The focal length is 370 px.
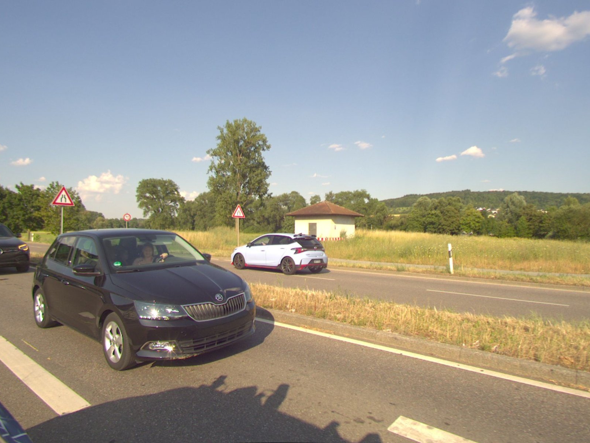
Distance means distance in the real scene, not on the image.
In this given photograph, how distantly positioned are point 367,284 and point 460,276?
3918 mm

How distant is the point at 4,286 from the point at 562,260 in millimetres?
21689

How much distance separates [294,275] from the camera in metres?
13.1

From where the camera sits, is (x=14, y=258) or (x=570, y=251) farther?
(x=570, y=251)

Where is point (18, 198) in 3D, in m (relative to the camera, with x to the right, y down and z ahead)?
(-49.35, -4.04, 63.90)

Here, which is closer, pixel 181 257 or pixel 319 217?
pixel 181 257

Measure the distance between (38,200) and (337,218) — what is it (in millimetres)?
57853

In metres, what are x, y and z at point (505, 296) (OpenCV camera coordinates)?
(5.10, 1.76, 9.11)

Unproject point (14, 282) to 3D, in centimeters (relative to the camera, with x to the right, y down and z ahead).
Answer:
(-770, 162, 983)

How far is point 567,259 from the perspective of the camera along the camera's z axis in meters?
18.1

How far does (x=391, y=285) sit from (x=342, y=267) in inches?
71.0

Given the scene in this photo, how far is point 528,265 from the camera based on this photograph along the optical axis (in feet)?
61.5

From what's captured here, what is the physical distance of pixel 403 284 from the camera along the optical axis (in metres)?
11.1

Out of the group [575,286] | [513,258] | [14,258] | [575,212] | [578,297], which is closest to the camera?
[578,297]

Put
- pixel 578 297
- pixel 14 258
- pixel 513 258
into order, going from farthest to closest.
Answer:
pixel 513 258
pixel 14 258
pixel 578 297

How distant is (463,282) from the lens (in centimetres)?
1216

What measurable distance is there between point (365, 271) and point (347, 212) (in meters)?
26.7

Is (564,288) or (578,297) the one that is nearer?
(578,297)

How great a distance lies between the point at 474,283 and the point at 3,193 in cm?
9004

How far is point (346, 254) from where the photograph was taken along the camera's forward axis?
12521 millimetres

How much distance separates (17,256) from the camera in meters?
11.7

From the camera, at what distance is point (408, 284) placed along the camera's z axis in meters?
11.1

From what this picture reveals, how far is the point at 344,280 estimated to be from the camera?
39.4ft
